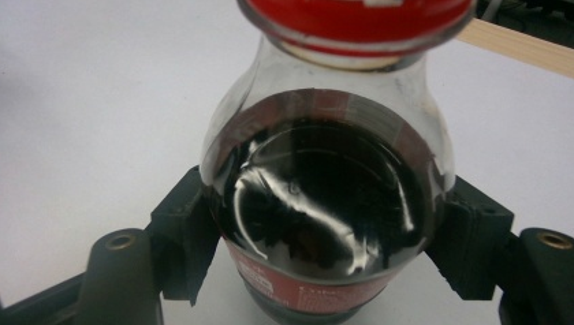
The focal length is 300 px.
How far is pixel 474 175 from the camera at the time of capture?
190 mm

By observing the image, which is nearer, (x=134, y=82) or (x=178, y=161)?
(x=178, y=161)

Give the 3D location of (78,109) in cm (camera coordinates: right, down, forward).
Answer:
(-16.2, -4.1, 22.9)

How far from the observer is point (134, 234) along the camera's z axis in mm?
67

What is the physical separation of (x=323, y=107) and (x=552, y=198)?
0.196m

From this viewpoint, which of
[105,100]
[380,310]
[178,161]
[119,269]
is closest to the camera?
[119,269]

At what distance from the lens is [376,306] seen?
14.6cm

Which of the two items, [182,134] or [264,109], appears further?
[182,134]

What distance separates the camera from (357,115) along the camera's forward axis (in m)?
0.065

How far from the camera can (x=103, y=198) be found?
18.3cm

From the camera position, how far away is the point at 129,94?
0.239m

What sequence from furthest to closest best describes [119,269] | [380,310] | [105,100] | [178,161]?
[105,100]
[178,161]
[380,310]
[119,269]

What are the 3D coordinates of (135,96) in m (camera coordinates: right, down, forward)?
(-0.121, -0.053, 0.238)

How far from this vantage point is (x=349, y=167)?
0.065m

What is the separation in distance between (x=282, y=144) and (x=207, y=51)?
0.794 feet

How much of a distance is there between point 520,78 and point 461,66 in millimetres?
47

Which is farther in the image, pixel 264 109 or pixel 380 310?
pixel 380 310

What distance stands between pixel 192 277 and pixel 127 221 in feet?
0.402

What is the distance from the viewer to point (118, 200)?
0.183 m

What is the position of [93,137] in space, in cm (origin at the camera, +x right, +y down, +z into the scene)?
(-13.9, -1.8, 21.2)

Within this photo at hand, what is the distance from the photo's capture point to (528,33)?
1.344m

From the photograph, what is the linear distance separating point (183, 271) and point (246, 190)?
0.025m

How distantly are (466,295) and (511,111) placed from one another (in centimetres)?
20.8
